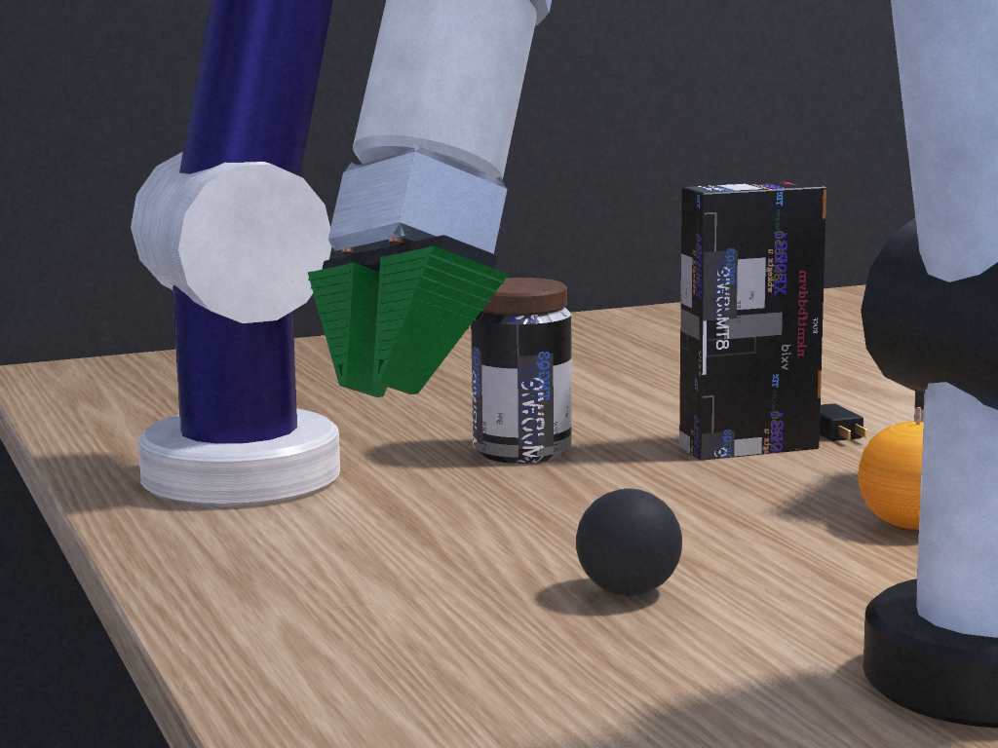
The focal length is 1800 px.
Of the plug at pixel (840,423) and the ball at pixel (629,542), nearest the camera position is the ball.
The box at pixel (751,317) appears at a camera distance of 1.20 m.
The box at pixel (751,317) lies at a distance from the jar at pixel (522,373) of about 0.16 m.
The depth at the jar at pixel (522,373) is 1.19 m.
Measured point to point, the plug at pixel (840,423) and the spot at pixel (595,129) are 0.53 m apart.
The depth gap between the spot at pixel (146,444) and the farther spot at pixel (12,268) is 0.37 m.
